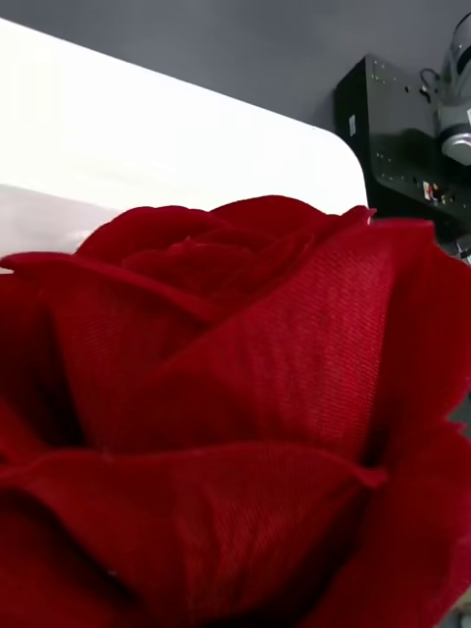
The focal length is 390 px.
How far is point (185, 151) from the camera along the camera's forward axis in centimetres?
33.4

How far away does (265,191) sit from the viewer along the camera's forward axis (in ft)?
1.202

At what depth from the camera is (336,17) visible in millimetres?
1816

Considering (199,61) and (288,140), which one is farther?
(199,61)

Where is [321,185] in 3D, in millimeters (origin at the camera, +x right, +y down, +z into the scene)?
(96, -136, 404)

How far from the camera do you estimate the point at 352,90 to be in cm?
154.7

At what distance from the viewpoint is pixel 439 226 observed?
1588 millimetres

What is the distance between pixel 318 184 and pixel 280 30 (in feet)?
5.356

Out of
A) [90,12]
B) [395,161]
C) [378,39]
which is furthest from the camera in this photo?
[378,39]

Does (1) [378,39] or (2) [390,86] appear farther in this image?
(1) [378,39]

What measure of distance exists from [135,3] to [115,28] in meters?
0.159

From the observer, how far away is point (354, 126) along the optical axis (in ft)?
4.885

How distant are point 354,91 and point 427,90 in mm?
398

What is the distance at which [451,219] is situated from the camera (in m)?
1.547

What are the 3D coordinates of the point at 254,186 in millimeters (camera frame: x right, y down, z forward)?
(23, -121, 362)

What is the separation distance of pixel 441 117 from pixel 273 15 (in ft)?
2.743

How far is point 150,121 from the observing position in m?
0.324

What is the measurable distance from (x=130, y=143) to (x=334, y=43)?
6.295 feet

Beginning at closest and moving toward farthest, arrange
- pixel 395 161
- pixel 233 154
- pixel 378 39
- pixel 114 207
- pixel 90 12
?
1. pixel 114 207
2. pixel 233 154
3. pixel 90 12
4. pixel 395 161
5. pixel 378 39

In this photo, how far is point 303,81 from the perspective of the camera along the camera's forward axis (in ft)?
5.278

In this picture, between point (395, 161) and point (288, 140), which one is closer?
point (288, 140)

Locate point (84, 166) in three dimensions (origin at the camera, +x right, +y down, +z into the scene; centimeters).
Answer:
(-11.0, -11.3, 28.9)

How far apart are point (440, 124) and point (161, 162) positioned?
1539 mm
